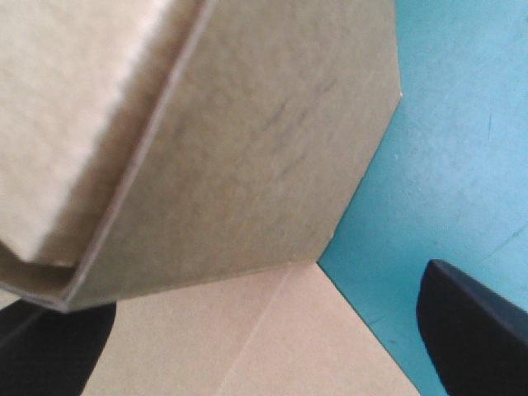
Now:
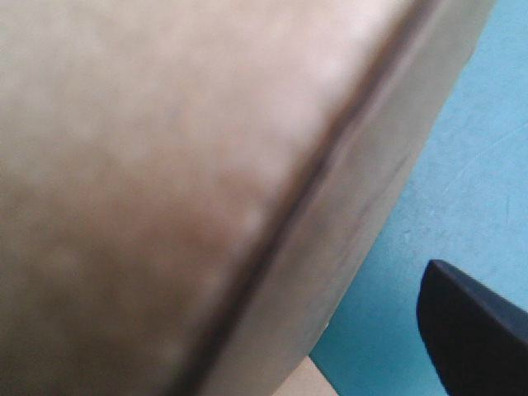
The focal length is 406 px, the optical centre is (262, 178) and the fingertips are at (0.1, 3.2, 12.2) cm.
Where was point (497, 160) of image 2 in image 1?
[481, 82]
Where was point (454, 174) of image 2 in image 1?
[441, 97]
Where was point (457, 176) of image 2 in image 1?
[444, 98]
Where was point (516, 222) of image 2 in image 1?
[497, 139]
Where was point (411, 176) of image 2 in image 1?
[402, 101]
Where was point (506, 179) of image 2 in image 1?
[489, 99]
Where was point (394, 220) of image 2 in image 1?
[386, 142]
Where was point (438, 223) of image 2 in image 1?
[424, 143]
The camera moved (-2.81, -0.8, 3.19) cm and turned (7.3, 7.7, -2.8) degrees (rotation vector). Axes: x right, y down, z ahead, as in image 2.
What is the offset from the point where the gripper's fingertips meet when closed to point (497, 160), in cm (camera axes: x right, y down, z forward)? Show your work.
Match in image 1: (481, 82)
Lens distortion: small
Corrected for the turn = (481, 82) rotated by (-7.3, -7.7, 2.8) degrees = (414, 148)
Parallax in x = 414 − 497 = -83 px
Pixels from centre = 414 − 262 = 152 px
Depth = (focal length × move right − pixels from centre × move ahead) / parallax = (406 × (-2.81) − 152 × 3.19) / (-83) = (-1140.86 − 484.88) / (-83) = -1625.74 / (-83) = 19.6 cm
Right of the camera ≈ 11.2 cm
Down from the camera ≈ -0.9 cm
Offset = (right, down, depth) − fingertips = (11.2, -0.9, 19.6) − (0.1, 3.2, 12.2) = (11.1, -4.1, 7.4) cm
Is that point where the fingertips would close? no
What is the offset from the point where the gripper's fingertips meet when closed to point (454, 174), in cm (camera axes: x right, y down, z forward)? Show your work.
Match in image 1: (441, 97)
Lens distortion: small
Corrected for the turn = (441, 97) rotated by (-7.3, -7.7, 2.8) degrees = (379, 159)
Parallax in x = 379 − 454 = -75 px
Pixels from centre = 379 − 262 = 117 px
Depth = (focal length × move right − pixels from centre × move ahead) / parallax = (406 × (-2.81) − 117 × 3.19) / (-75) = (-1140.86 − 373.23) / (-75) = -1514.09 / (-75) = 20.2 cm
Right of the camera = (x − centre x) × depth / focal length = (454 − 262) × 20.2 / 406 = 9.6 cm
Down from the camera = (y − centre y) × depth / focal length = (174 − 178) × 20.2 / 406 = -0.2 cm
Offset = (right, down, depth) − fingertips = (9.6, -0.2, 20.2) − (0.1, 3.2, 12.2) = (9.5, -3.4, 8.0) cm
Is that point where the fingertips would close? no
